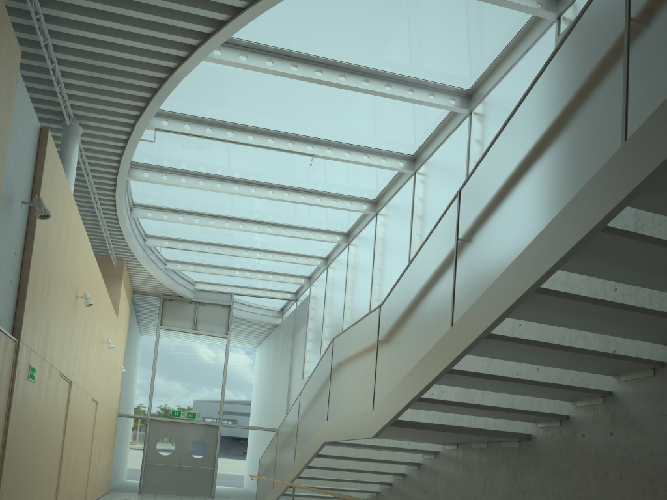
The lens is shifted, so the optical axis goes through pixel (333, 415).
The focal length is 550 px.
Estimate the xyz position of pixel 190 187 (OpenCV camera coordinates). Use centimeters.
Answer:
(-247, -393, 956)

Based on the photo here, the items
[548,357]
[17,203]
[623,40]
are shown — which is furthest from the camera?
[17,203]

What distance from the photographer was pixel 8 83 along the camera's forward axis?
13.3 ft

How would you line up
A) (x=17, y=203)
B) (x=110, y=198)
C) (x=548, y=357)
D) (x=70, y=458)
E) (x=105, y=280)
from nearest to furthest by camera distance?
(x=548, y=357), (x=17, y=203), (x=70, y=458), (x=110, y=198), (x=105, y=280)

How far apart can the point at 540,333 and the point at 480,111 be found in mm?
3505

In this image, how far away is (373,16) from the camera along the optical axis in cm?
592

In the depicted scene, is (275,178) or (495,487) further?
(275,178)

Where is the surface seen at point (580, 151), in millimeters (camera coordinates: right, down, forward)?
(1197, -1283, 2687)

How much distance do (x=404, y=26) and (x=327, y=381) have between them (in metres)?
3.99

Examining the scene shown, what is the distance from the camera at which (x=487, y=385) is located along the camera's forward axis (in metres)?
4.31

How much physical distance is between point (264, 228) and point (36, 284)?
6914 mm

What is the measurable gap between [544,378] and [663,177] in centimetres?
291

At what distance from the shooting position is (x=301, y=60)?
6.59m

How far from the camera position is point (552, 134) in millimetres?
2909

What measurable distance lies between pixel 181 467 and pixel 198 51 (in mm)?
11695

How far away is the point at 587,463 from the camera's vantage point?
454 centimetres

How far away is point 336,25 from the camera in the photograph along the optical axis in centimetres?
605

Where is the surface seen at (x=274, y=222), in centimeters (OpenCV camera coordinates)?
(-123, -404, 1159)

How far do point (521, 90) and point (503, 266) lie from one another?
415 centimetres

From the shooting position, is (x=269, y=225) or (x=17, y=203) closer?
(x=17, y=203)

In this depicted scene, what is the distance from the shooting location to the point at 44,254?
18.4 feet

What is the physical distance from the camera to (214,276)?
1561 cm

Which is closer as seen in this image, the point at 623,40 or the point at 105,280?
the point at 623,40
